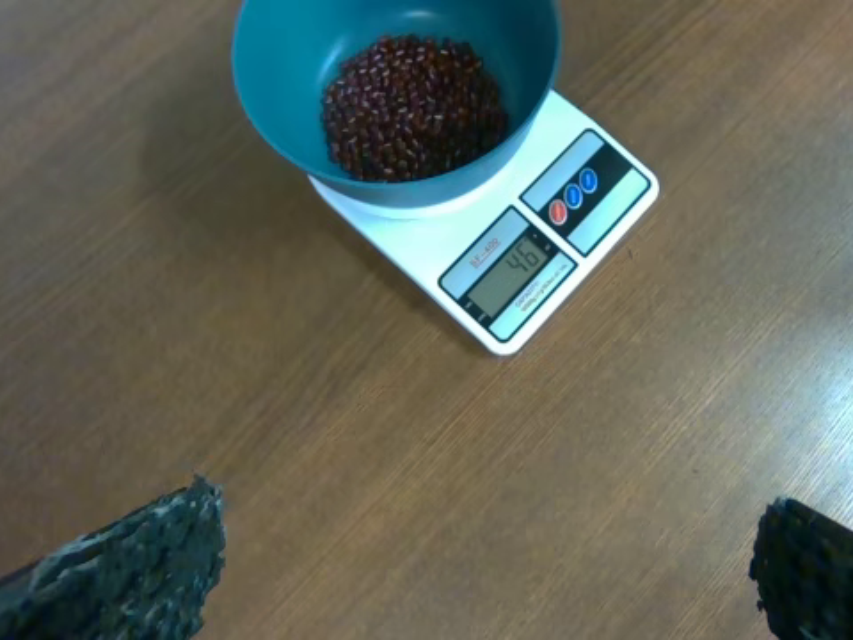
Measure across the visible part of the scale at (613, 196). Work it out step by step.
True span ≈ 15.2 cm
Opposite edges: (408, 272), (564, 100)
Span in pixels = √((564 - 408)² + (272 - 100)²) = 232 px
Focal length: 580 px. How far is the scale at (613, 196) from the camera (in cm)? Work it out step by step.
Distance from the camera = focal length × true span / span in pixels = 580 × 15.2 / 232 = 38.0 cm
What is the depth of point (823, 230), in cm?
37.3
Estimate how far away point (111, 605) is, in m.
0.069
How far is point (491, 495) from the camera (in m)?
0.334
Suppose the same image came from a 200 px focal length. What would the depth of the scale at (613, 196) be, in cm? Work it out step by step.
Distance from the camera = focal length × true span / span in pixels = 200 × 15.2 / 232 = 13.1 cm
